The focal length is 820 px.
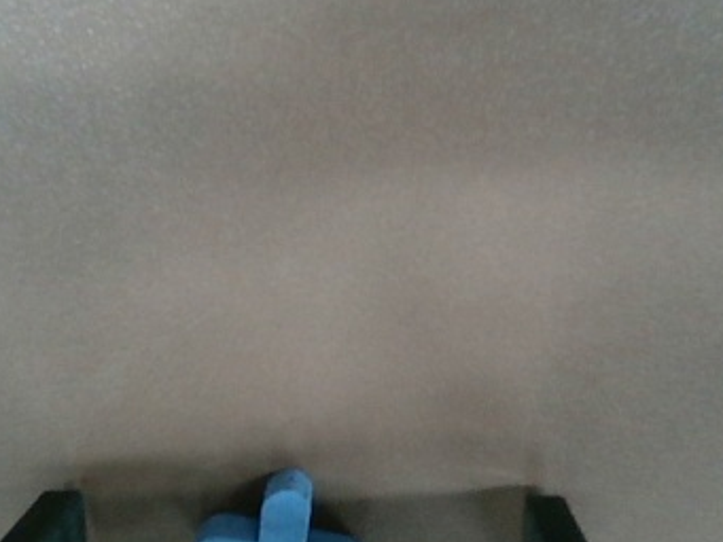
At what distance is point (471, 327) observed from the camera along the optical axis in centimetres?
14.0

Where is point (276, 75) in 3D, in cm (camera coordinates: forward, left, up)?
(12.8, 1.3, 3.1)

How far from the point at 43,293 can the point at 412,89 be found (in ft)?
0.232

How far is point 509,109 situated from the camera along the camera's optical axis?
130mm

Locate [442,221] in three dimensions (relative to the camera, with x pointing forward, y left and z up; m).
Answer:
(0.135, -0.013, 0.008)

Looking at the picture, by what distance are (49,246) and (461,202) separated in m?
0.069

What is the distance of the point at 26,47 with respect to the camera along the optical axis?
0.127 m

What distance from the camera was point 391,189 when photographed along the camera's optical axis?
5.26 inches

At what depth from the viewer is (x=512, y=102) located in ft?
0.424

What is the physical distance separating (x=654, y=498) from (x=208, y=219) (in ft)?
0.307

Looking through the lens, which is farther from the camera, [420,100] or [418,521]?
[418,521]

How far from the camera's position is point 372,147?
0.432 ft

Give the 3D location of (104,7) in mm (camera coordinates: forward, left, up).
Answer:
(126, 40, 41)

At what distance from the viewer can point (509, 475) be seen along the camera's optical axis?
0.149 m

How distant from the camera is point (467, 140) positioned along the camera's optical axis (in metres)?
0.131

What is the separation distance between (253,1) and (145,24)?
0.057 feet

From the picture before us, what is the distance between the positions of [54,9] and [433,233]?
7.0 cm

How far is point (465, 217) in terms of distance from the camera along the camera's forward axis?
135 mm

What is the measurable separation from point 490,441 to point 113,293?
7.0cm

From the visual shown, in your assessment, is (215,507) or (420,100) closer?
(420,100)
